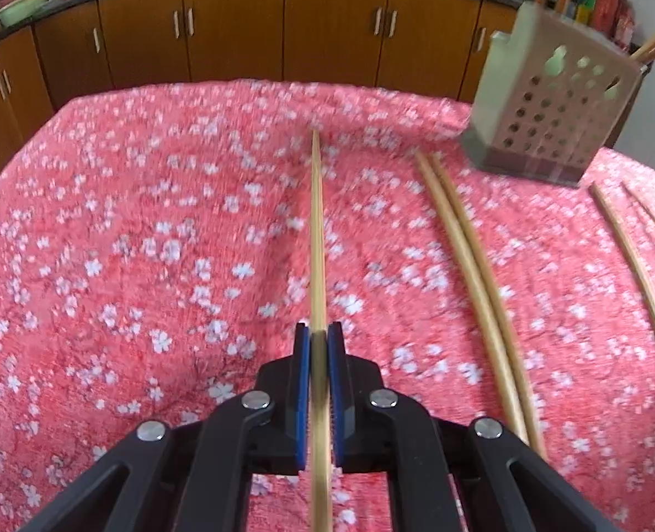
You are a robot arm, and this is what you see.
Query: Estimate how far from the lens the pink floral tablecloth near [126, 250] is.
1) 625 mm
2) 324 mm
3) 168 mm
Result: 3) 168 mm
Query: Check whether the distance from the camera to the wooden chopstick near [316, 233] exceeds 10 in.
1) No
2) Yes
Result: 1) No
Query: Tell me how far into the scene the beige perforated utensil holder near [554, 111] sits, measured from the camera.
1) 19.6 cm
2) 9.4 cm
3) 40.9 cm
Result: 1) 19.6 cm
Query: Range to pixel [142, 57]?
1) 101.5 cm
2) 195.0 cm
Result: 1) 101.5 cm
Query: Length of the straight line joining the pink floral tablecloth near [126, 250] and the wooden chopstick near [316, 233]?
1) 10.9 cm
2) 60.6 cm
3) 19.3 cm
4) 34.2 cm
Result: 1) 10.9 cm
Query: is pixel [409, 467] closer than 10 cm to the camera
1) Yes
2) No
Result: 1) Yes
